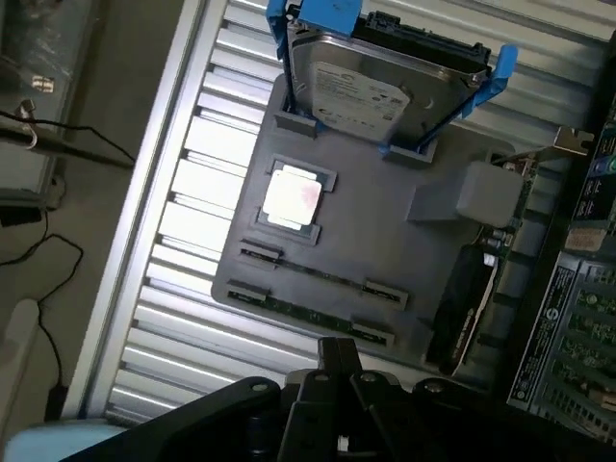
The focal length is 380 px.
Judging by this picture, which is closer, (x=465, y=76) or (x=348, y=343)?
(x=348, y=343)

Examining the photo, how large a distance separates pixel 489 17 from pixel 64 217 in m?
1.305

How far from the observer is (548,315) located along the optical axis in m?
0.315

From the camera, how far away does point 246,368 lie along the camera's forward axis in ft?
1.124

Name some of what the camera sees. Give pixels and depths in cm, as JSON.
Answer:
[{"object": "expansion card", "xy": [472, 290], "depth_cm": 25.6}, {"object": "tray", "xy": [385, 241], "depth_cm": 32.5}, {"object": "ram", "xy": [306, 312], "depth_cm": 32.6}, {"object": "processor chip", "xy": [293, 197], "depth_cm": 31.3}, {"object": "silver hard drive", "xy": [370, 91], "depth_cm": 22.0}]

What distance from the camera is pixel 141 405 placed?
1.132 ft

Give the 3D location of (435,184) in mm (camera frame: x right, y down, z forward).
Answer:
(90, -36, 265)

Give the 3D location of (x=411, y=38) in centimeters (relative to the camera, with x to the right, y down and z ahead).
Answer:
(4.9, -9.3, 17.6)

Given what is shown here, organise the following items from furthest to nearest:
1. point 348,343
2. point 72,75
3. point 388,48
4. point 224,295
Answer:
1. point 72,75
2. point 224,295
3. point 388,48
4. point 348,343

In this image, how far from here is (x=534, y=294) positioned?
0.318 m

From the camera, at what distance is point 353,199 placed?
1.066 ft

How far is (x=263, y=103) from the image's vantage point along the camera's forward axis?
0.334m

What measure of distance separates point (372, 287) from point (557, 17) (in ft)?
0.939

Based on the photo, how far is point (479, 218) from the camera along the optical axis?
0.189 m

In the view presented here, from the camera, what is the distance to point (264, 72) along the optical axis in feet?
1.094

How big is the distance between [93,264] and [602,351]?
131.1cm

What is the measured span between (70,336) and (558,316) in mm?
1373

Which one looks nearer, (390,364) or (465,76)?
(465,76)
